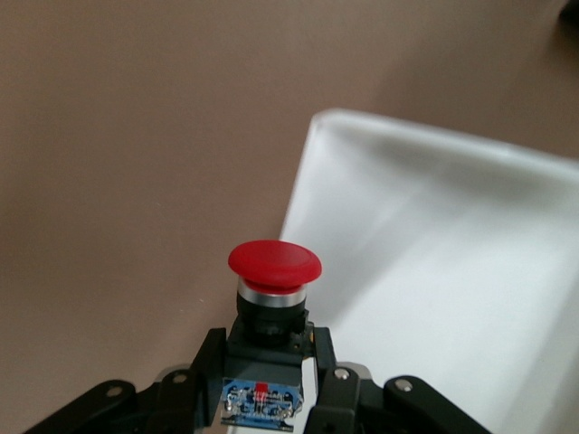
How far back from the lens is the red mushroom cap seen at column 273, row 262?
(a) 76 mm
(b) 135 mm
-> (b) 135 mm
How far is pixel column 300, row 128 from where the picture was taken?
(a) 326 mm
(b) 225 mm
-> (a) 326 mm
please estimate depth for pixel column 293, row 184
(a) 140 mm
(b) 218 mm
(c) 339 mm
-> (c) 339 mm
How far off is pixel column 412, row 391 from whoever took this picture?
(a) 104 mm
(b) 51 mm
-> (a) 104 mm
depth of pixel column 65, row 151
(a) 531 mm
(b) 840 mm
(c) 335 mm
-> (c) 335 mm
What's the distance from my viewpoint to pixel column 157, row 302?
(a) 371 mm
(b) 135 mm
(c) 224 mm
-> (a) 371 mm
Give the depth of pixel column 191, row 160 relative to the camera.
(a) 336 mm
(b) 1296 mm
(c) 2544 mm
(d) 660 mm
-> (a) 336 mm
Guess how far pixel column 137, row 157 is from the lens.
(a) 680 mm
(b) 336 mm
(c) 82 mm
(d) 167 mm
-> (b) 336 mm
